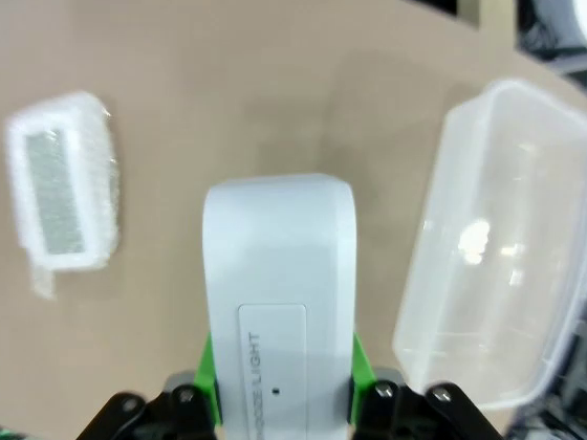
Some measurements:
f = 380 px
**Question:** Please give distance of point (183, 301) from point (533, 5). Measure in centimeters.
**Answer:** around 191.1 centimeters

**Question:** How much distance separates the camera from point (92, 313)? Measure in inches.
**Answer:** around 13.9 inches

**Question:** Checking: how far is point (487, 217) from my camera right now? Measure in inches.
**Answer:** around 16.6 inches

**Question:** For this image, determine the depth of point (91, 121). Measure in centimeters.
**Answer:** around 27.6 centimeters

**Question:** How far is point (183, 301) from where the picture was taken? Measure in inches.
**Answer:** around 14.6 inches

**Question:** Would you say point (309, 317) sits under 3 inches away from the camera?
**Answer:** no

